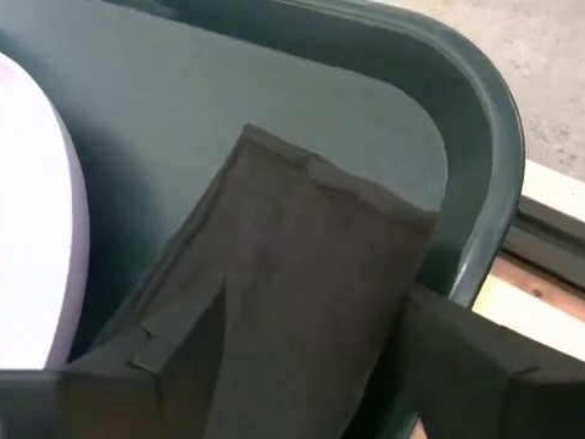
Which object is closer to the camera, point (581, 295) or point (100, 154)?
point (581, 295)

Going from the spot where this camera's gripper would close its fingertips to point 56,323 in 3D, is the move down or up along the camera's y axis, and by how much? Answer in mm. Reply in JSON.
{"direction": "down", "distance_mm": 22}

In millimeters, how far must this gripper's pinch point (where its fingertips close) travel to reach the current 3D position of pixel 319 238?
45

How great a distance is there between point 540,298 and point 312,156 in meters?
0.106

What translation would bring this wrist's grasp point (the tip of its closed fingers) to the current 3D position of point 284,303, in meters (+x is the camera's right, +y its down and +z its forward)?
(-0.007, 0.012, 0.037)

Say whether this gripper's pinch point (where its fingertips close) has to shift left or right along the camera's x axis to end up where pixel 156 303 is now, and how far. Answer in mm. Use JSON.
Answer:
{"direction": "left", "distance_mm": 62}

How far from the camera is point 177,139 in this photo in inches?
7.91

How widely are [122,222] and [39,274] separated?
4.4cm

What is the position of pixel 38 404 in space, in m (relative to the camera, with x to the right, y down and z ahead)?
(-0.023, 0.017, 0.035)

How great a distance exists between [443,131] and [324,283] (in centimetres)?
8.6

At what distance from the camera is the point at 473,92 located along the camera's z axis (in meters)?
0.158

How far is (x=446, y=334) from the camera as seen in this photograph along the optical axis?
0.078m

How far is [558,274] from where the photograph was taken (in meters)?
0.161

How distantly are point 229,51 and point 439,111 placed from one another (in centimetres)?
11.0

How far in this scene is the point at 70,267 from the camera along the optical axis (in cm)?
15.5

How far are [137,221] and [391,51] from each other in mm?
140

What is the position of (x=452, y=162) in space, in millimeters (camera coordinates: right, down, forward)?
(66, -23, 168)

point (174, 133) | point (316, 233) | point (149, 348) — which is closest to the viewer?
point (149, 348)

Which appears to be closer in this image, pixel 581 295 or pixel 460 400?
pixel 460 400

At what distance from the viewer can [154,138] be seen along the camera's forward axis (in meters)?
0.204

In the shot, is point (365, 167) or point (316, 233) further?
point (365, 167)

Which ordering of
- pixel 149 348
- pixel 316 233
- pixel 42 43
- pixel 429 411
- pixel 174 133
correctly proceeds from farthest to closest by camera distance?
pixel 42 43, pixel 174 133, pixel 316 233, pixel 429 411, pixel 149 348

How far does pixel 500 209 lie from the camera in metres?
0.142

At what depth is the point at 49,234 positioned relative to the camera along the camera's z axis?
0.182 meters

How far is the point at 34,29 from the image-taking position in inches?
9.73

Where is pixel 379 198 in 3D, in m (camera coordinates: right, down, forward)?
(0.033, -0.008, 0.153)

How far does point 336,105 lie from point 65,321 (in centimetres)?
14.8
